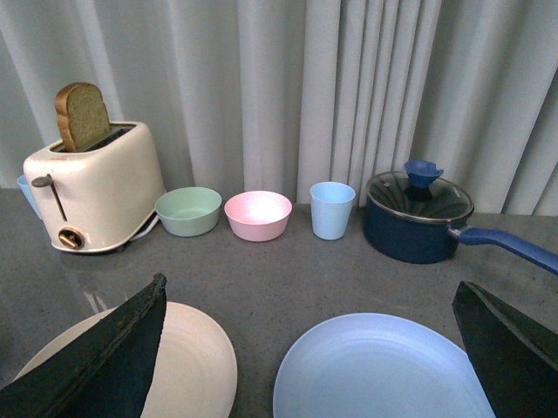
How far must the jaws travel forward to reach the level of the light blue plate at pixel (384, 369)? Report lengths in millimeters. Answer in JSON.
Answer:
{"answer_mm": 168}
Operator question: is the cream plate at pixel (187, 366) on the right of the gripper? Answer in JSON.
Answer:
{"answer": false}
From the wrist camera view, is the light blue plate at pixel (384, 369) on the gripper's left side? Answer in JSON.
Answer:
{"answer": false}
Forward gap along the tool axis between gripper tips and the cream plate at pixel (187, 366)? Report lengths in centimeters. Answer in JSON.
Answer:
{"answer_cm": 16.8}
